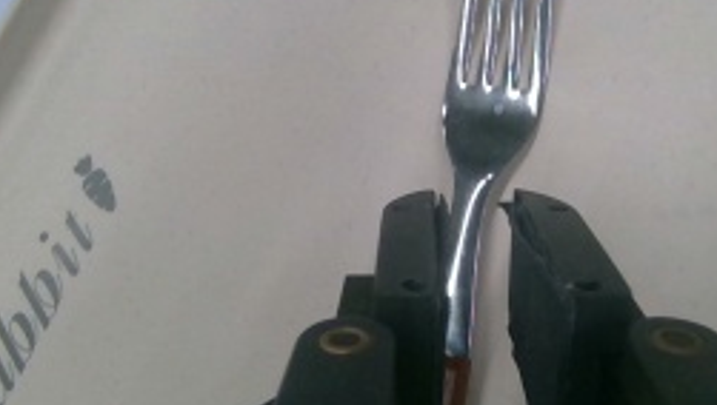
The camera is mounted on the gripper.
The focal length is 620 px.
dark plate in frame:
no
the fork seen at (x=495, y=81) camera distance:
15.3 cm
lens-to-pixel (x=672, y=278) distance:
13.1 cm
